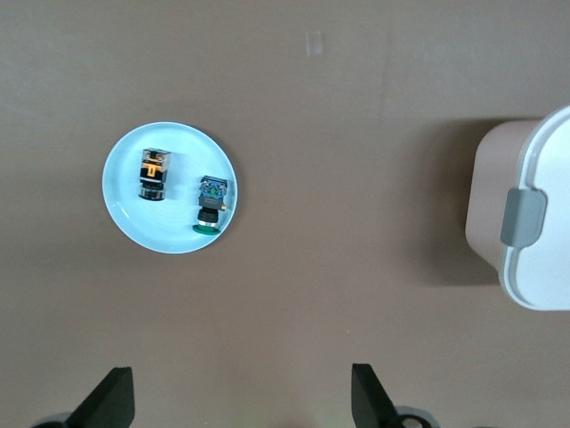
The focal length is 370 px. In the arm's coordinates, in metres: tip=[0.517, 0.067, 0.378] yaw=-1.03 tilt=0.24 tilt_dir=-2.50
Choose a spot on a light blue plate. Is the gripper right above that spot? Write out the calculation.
Light blue plate: at (160, 226)
Where the gripper would land: (253, 190)
Error right in the picture ~ -0.138 m
Error up in the picture ~ -0.050 m
Picture right, in the arm's axes = (cos(yaw), sin(yaw)) = (cos(-1.03), sin(-1.03)) = (0.515, -0.857)
Picture up, in the arm's axes = (-sin(yaw), cos(yaw)) = (0.857, 0.515)
Move = error right * picture right + error up * picture up = -0.138 * (0.515, -0.857) + (-0.050) * (0.857, 0.515) = (-0.114, 0.093) m
Target = tip + move = (0.517, 0.067) + (-0.114, 0.093) = (0.403, 0.160) m
Length of the move = sqrt((-0.114)**2 + 0.093**2) = 0.147 m
Lined up (within 0.02 m)? 0.147 >= 0.02, so no
